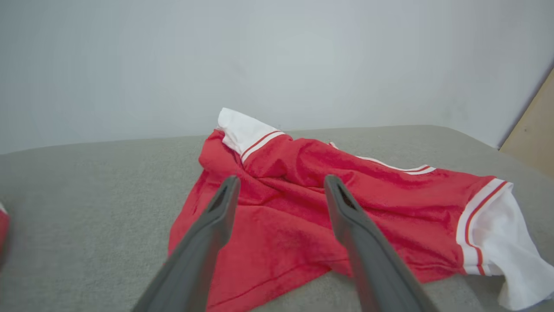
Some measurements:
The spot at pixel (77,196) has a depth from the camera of 9.4 inches.
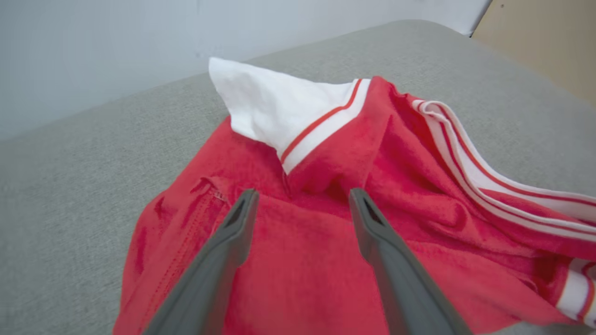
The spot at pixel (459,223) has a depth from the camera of 5.8 inches.
